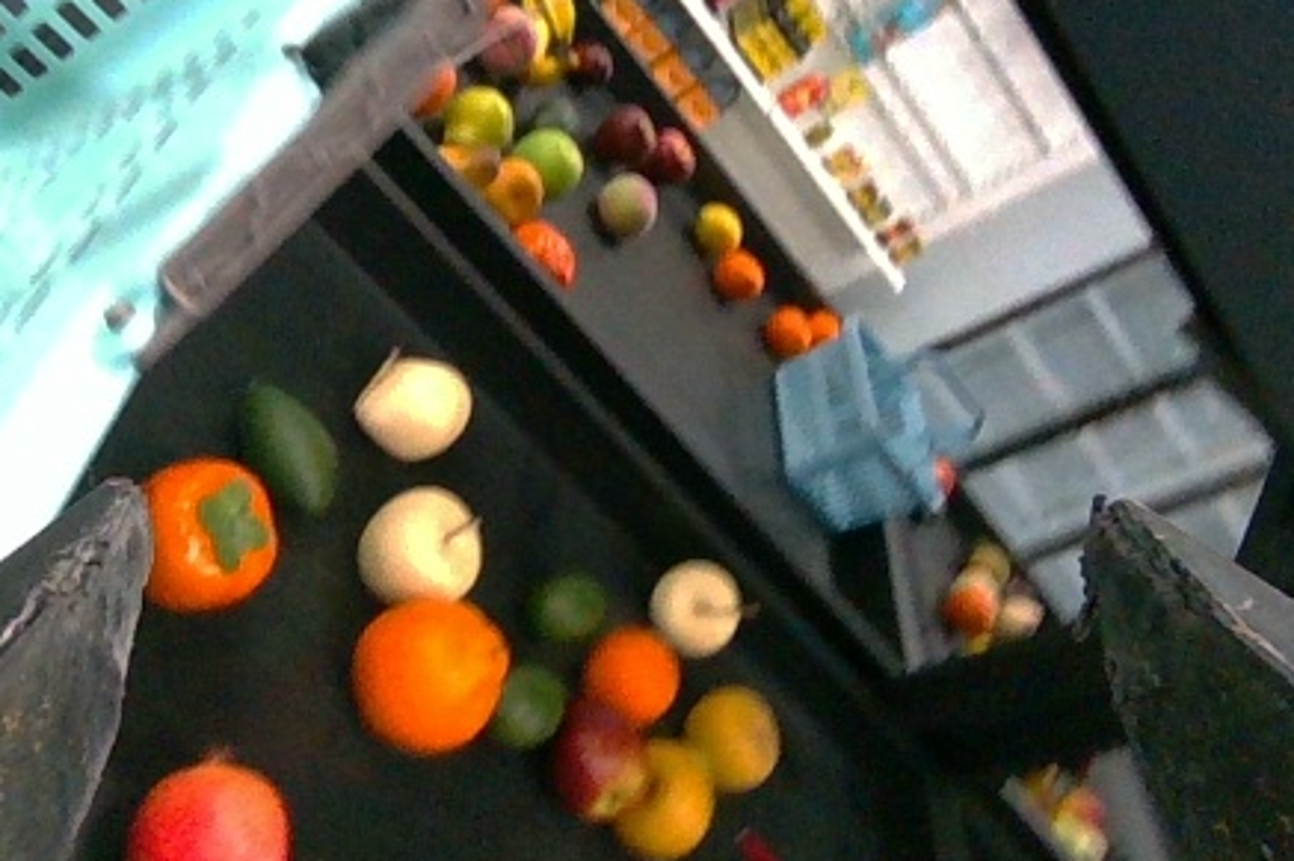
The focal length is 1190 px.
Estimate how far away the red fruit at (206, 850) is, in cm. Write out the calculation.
Actual span ≈ 7.5 cm
Edges: (128, 850), (288, 850)
Span in pixels = 288 - 128 = 160 px
Distance = focal length × actual span / span in pixels = 1190 × 7.5 / 160 = 55.8 cm
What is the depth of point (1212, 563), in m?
0.086
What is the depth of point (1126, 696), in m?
0.091
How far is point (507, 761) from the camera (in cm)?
84.6
